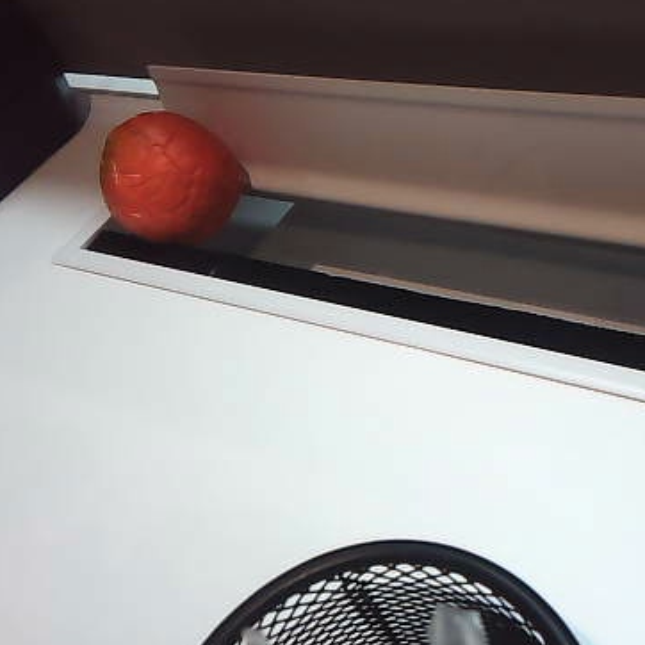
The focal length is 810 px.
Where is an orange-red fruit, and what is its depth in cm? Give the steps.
Pixel: (170, 175)
Edge pixels: (100, 176), (246, 176)
Size in pixels = 246 - 100 = 146 px
Actual size ≈ 7.7 cm
Depth = focal length × actual size / size in pixels = 810 × 7.7 / 146 = 42.7 cm
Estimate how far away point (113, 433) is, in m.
0.37
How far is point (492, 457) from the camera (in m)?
0.31
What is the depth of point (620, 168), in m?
0.37
